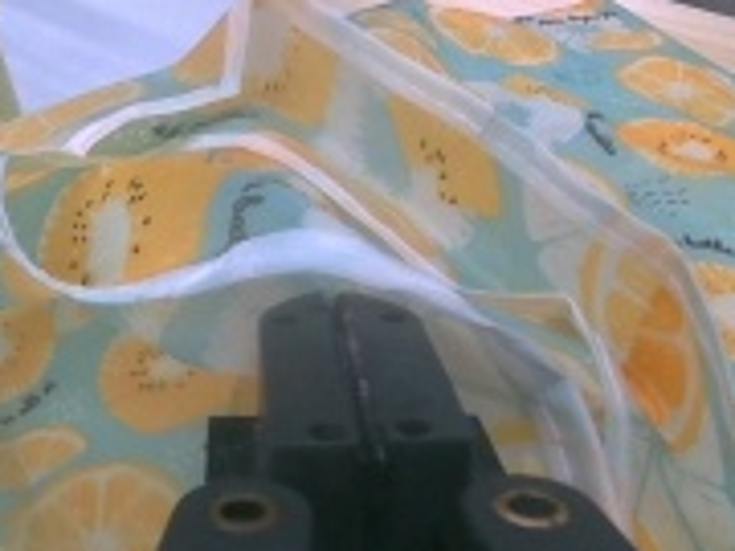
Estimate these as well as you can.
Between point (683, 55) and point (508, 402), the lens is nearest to point (508, 402).
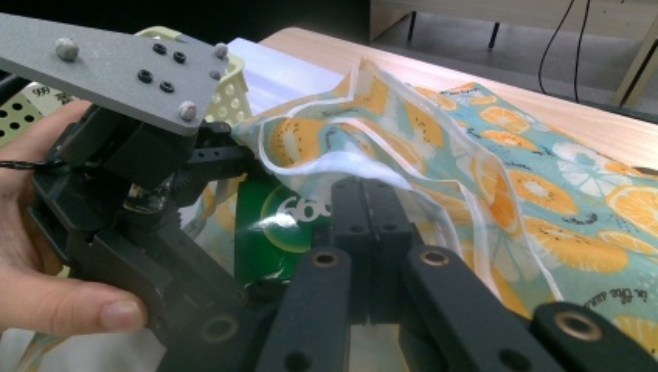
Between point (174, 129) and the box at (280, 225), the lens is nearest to point (174, 129).
